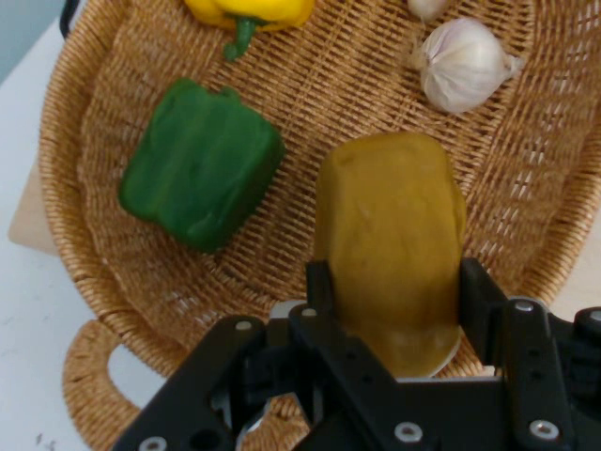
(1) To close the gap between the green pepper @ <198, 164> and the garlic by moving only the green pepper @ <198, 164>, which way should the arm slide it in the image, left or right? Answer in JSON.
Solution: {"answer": "right"}
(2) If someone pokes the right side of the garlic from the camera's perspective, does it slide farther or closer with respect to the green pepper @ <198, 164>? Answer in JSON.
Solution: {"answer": "closer"}
